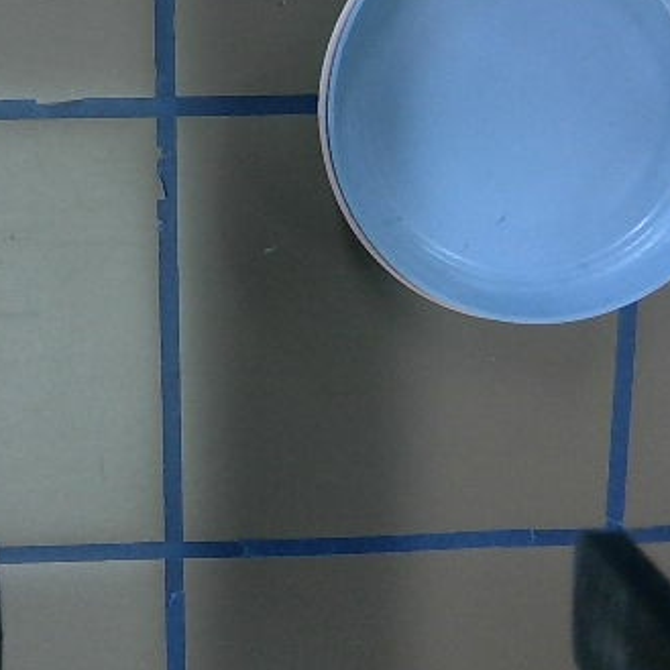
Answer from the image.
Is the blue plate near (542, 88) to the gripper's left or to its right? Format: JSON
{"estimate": "right"}
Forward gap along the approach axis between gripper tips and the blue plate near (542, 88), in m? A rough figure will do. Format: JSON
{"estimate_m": 0.32}
